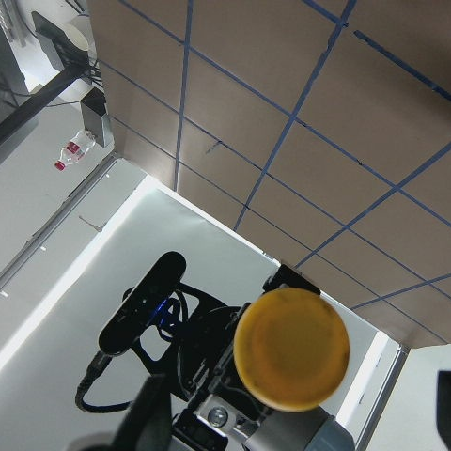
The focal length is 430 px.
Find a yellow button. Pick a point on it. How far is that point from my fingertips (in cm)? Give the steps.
Where the fingertips would meet: pixel (301, 386), depth ~ 16.0 cm
Yellow button: pixel (290, 342), depth ~ 19.3 cm
Forward = object depth - fingertip depth = 19.3 - 16.0 = 3.3 cm
Right of the fingertips ~ -0.3 cm
Down from the fingertips ~ -0.7 cm
Straight-line distance = sqrt(forward**2 + right**2 + down**2) = sqrt(3.3**2 + (-0.3)**2 + (-0.7)**2) = 3.4 cm
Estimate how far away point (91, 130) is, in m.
1.433
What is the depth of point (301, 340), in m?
0.194
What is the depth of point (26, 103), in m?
1.170
